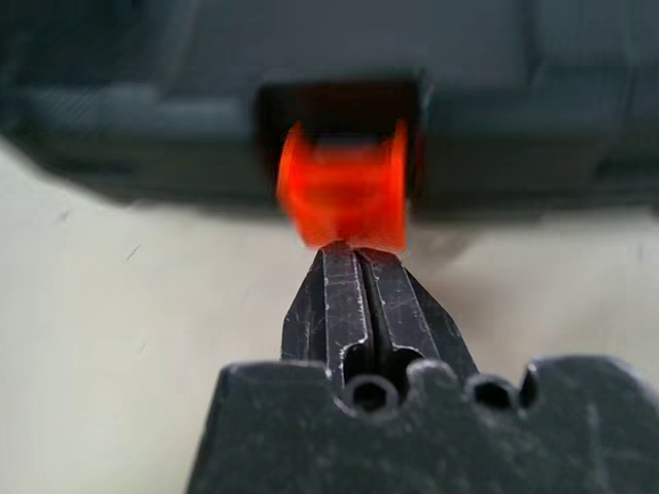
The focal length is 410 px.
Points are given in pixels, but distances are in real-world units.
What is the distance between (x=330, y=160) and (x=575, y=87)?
0.050 metres

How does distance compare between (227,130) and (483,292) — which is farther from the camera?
(483,292)

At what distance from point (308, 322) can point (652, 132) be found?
7.7 centimetres

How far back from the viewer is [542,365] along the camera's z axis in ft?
0.211

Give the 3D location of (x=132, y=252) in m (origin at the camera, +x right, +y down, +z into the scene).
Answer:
(-0.063, 0.003, 0.132)

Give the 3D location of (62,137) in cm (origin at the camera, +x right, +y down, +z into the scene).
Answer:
(-6.3, -2.6, 9.6)

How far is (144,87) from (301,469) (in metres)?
0.084

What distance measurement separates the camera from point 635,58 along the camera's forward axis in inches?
3.06

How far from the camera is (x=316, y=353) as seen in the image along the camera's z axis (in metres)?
0.065

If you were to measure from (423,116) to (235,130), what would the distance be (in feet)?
0.127

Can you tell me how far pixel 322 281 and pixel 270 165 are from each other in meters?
0.030

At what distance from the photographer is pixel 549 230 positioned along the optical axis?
11.9cm

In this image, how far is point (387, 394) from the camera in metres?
0.063

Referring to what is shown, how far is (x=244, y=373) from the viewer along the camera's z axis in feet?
0.202

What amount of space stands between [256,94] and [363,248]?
4.4 cm

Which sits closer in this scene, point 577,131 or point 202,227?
point 577,131

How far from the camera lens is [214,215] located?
0.436 feet

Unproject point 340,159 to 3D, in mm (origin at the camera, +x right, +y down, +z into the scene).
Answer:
(3, -19, 89)

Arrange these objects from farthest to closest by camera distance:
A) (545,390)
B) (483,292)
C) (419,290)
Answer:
(483,292)
(419,290)
(545,390)

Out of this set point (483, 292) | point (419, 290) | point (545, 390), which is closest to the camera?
point (545, 390)

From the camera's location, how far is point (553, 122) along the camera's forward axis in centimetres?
7.9

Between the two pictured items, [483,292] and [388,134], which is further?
[483,292]

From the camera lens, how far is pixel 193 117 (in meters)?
0.087
